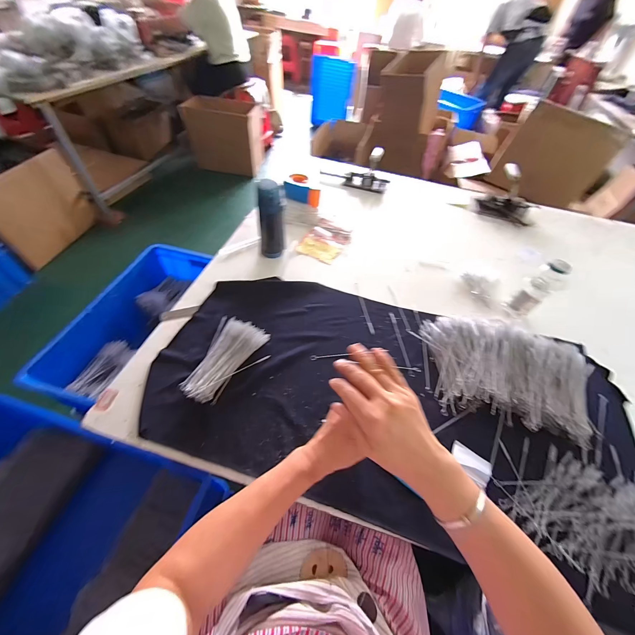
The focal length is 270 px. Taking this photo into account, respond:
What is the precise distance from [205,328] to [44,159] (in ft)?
4.48

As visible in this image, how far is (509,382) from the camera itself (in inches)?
21.23

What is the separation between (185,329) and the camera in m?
0.58

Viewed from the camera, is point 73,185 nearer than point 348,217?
No

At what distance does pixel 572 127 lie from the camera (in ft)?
4.60

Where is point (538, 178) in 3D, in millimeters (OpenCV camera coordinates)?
(1340, -839, 1662)

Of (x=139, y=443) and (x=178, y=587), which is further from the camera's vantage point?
(x=139, y=443)

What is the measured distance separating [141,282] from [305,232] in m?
0.60

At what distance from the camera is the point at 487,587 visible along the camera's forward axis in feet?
0.89

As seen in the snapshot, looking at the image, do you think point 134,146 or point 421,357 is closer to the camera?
point 421,357

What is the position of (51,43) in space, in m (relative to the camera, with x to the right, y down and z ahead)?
(-1.221, -1.259, 1.261)

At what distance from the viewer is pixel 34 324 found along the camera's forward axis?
57.91 inches

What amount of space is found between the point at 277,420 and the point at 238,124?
2177 millimetres

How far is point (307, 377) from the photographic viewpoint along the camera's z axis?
55.3cm

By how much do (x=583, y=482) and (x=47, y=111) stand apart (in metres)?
2.05

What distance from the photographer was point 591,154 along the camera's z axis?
1.47 meters

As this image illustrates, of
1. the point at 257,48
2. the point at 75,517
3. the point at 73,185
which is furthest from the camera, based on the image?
the point at 257,48

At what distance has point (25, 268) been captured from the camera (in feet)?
4.27

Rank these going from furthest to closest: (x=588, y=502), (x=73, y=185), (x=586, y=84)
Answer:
(x=586, y=84), (x=73, y=185), (x=588, y=502)

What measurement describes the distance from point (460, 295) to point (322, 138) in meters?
1.49

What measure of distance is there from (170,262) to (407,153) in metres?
1.66

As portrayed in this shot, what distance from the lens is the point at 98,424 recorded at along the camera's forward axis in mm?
463

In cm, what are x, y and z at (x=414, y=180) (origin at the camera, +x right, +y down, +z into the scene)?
(36.5, -51.7, 103.8)
